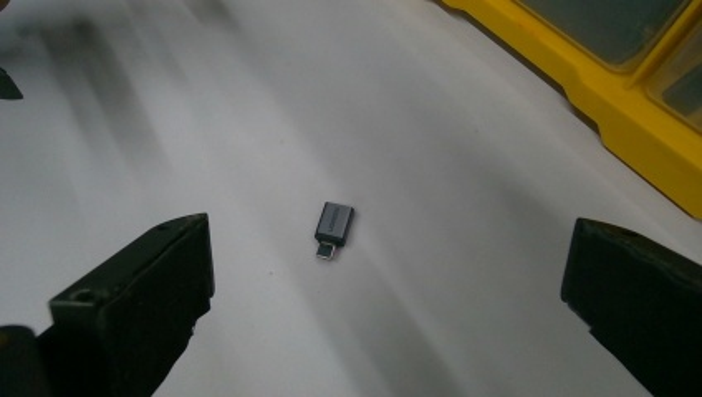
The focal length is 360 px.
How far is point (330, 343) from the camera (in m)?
0.154
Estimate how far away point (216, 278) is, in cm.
17.2
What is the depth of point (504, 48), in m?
0.210
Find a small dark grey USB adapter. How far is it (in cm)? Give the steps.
Position in the image: (336, 214)
Opposite edges: (324, 259), (339, 206)
Size in the image = √((339 - 324)² + (259 - 206)²) = 55 px
Real size ≈ 2.6 cm
Distance from the camera = focal length · real size / size in the image = 360 · 2.6 / 55 = 17.0 cm
